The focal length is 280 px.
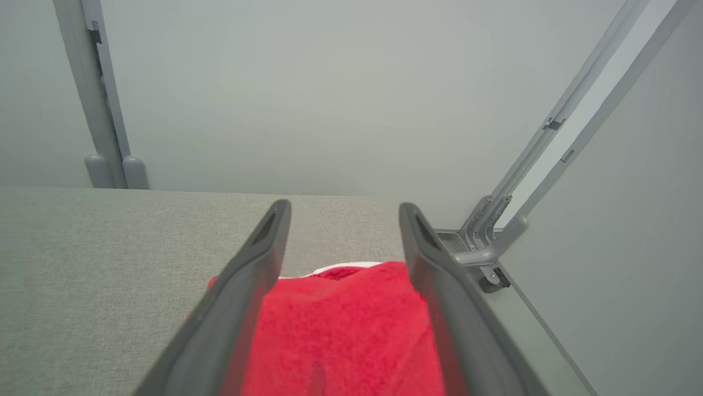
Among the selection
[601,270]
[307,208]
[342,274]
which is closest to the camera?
[342,274]

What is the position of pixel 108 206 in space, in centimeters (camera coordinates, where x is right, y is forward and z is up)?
(-28.9, 31.6, -1.1)

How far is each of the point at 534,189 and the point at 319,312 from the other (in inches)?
32.74

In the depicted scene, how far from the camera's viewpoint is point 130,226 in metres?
0.30

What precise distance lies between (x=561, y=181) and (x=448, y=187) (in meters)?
0.28

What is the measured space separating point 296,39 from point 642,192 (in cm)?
73.1

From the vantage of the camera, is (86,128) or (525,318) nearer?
(86,128)

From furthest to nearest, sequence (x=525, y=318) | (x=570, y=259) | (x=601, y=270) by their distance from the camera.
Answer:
(x=525, y=318), (x=570, y=259), (x=601, y=270)

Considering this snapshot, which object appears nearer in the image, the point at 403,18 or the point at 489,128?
the point at 403,18

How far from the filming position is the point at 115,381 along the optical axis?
0.614ft

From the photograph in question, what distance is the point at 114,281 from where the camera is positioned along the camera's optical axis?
241mm

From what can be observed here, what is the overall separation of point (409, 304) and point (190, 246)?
0.23 m

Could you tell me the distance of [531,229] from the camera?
30.26 inches

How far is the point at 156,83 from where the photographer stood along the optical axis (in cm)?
49.6

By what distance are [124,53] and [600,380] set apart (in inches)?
43.39

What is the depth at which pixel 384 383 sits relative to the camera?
18.8 cm

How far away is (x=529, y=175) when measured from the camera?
0.84 m

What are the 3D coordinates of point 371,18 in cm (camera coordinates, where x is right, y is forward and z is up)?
(3.7, 50.9, 33.5)

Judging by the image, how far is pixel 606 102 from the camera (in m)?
0.61

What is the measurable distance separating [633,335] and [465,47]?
655 mm

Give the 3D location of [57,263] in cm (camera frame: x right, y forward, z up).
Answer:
(-27.1, 23.8, -6.1)

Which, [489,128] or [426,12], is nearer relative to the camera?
[426,12]

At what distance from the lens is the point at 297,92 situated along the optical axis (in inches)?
22.18
